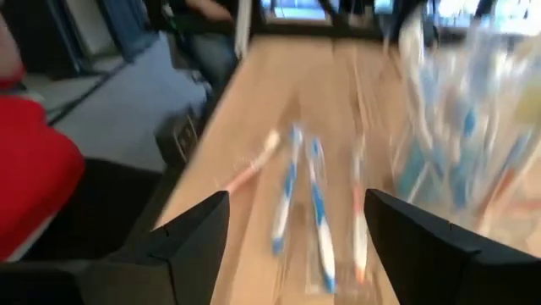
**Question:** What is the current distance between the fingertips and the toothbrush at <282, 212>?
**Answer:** Roughly 7.4 in.

